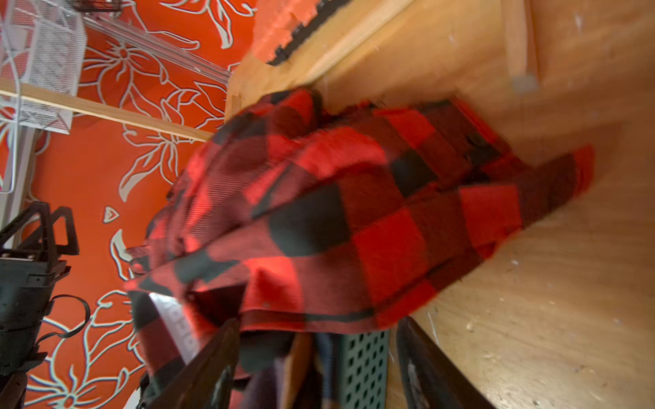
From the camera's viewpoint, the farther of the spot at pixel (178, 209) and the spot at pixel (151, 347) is the spot at pixel (151, 347).
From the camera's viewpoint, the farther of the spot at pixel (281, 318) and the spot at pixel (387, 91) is the spot at pixel (387, 91).
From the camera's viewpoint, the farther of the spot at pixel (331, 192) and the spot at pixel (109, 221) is the spot at pixel (109, 221).
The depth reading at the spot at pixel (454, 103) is 0.179 meters.
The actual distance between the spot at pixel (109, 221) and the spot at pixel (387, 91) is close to 0.770 meters.
